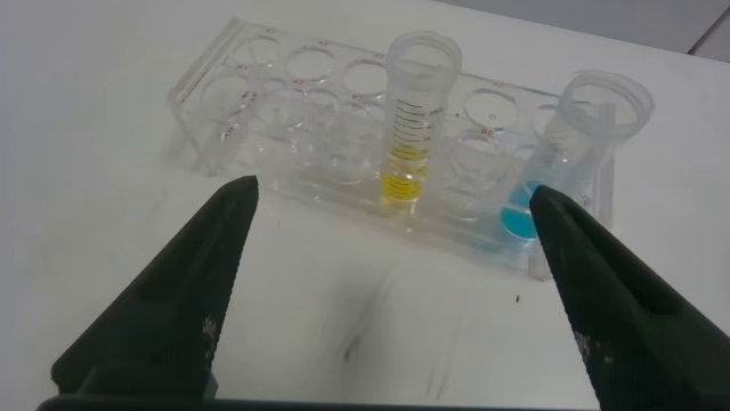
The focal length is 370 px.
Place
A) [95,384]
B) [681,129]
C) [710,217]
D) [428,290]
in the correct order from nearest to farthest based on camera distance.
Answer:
[95,384], [428,290], [710,217], [681,129]

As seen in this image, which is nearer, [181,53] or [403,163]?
[403,163]

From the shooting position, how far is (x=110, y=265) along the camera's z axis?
23.4cm

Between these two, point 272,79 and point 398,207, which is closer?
point 398,207

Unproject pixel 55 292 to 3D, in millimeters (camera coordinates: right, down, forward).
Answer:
(-189, 51, 225)

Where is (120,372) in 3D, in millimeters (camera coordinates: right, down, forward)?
(-46, 31, 70)

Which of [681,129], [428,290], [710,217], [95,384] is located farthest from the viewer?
[681,129]

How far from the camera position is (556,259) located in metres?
0.103

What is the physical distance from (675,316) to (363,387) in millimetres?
159

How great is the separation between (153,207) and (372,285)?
6.31 inches

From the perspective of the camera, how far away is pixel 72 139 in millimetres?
283

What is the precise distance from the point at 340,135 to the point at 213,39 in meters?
0.177

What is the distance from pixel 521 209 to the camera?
20.1cm

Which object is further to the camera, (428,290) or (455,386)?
(428,290)

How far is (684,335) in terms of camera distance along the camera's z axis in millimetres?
70

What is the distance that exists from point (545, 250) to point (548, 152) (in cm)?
7.4

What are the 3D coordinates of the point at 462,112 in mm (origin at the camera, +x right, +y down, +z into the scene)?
(78, -76, 289)

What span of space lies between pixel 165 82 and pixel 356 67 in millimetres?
163

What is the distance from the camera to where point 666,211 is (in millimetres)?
251

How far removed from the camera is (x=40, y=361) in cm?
20.6

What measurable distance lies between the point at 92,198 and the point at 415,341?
0.240 meters

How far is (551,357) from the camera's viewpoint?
207mm

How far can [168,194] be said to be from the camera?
0.851 ft
